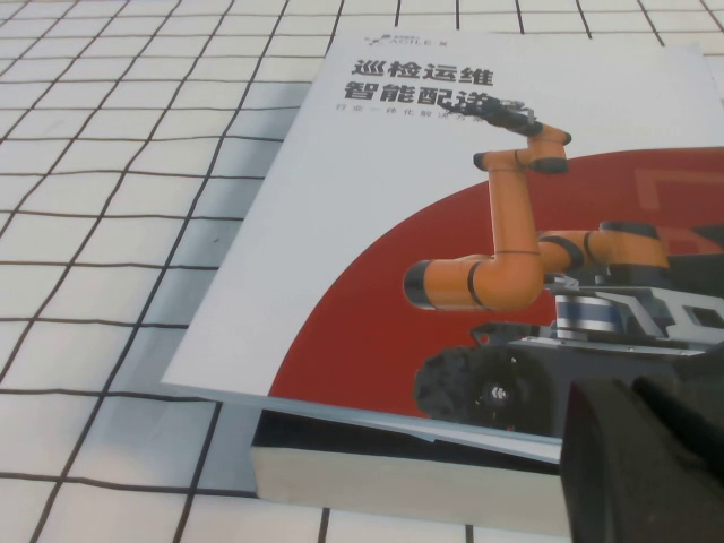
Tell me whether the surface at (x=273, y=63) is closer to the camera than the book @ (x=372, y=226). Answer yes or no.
No.
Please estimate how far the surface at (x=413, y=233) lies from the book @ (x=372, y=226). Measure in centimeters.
Approximately 1.7 cm.
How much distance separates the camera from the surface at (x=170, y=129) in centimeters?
Approximately 43.9 cm.
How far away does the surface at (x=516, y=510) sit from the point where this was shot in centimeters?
Approximately 22.2 cm.
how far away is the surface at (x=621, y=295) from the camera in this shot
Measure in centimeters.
Approximately 23.2 cm.
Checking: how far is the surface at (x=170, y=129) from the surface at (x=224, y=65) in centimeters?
Approximately 9.1 cm.
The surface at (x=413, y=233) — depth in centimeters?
Approximately 26.6 cm.
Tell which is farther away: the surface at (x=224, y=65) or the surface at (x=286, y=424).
The surface at (x=224, y=65).
